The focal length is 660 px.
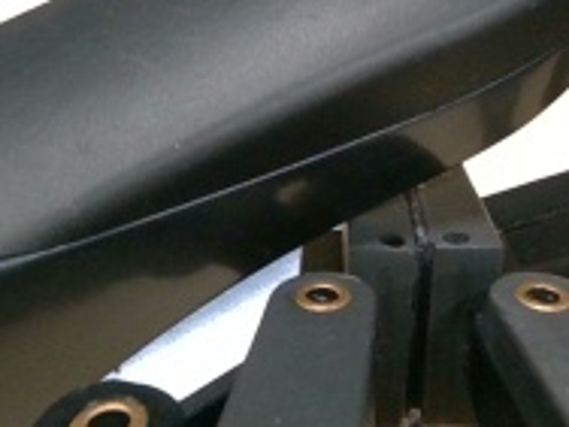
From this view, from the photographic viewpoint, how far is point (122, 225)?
5.5 centimetres

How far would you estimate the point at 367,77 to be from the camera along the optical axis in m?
0.06

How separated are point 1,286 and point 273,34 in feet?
0.10

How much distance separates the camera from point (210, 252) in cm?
6.2

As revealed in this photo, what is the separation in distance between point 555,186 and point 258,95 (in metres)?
0.06

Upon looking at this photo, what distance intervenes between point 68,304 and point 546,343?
0.129 feet

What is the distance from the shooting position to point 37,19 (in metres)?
0.07

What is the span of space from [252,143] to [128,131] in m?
0.01

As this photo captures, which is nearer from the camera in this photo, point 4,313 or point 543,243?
point 4,313

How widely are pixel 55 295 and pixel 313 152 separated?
2.5 centimetres

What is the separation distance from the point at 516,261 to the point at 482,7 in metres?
0.05

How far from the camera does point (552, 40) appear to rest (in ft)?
0.22

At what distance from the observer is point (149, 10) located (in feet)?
0.21

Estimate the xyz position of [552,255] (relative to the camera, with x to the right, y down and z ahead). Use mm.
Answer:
(42, 7, 99)

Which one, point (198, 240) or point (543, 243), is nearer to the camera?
point (198, 240)

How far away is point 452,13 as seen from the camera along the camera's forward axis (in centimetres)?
6.2

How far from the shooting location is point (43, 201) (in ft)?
0.18

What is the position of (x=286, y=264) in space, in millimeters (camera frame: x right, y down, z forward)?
(1, 12, 152)

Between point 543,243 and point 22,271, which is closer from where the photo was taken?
point 22,271

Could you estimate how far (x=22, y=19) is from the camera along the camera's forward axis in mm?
65

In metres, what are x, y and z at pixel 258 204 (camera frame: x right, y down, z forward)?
(-0.002, -0.001, 0.062)
